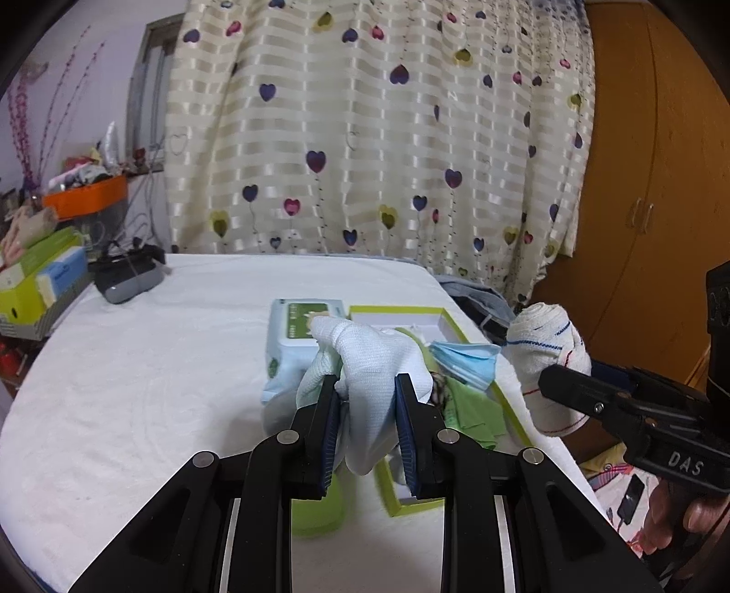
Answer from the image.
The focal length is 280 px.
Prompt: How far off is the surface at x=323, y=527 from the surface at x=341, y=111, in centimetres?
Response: 75.7 cm

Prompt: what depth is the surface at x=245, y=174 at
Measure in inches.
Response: 23.6 in

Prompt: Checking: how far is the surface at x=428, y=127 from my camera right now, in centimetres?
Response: 63.0 cm

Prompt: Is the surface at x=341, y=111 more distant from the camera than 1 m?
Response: No

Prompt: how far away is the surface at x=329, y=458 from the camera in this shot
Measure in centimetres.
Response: 8.0 cm

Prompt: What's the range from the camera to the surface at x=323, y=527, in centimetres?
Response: 14.0 cm

